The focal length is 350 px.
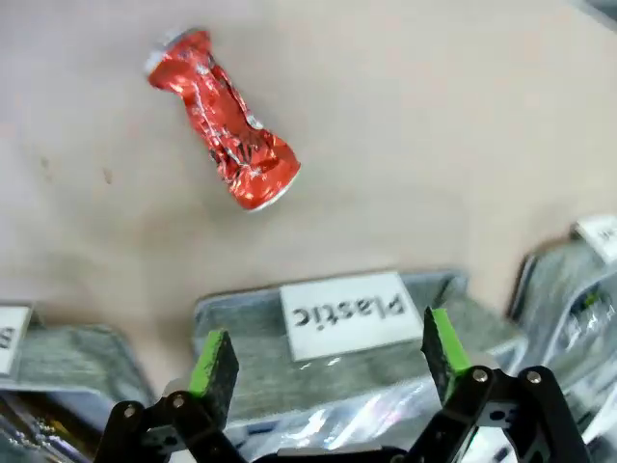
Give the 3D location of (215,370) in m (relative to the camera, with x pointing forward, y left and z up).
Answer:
(0.112, 0.032, -0.046)

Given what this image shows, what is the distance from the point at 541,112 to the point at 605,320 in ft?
1.39

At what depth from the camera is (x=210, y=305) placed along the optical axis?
285 mm

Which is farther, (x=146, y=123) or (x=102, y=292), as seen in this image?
(x=102, y=292)

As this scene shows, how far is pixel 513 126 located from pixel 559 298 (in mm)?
193

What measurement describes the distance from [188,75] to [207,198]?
0.10 metres

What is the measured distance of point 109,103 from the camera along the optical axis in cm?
21.4

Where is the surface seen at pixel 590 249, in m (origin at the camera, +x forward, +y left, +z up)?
(0.345, -0.361, -0.016)

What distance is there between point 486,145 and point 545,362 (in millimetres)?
264

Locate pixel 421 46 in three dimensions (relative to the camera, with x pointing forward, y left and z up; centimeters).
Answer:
(25.0, -9.4, 15.7)

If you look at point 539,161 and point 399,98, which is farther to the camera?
point 539,161

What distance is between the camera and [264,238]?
28.3 centimetres

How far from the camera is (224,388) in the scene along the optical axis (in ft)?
0.38

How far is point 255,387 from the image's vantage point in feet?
0.71

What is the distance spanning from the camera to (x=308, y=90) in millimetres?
246

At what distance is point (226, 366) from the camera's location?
124 millimetres

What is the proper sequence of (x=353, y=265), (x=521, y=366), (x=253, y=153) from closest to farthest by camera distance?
(x=253, y=153)
(x=353, y=265)
(x=521, y=366)

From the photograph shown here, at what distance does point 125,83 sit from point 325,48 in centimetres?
14.9

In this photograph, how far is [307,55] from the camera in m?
0.24

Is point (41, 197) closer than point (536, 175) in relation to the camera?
Yes

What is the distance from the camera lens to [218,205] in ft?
0.87

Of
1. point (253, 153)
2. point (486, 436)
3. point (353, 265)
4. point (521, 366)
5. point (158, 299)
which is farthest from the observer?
point (486, 436)

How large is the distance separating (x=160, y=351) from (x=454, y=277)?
11.82 inches
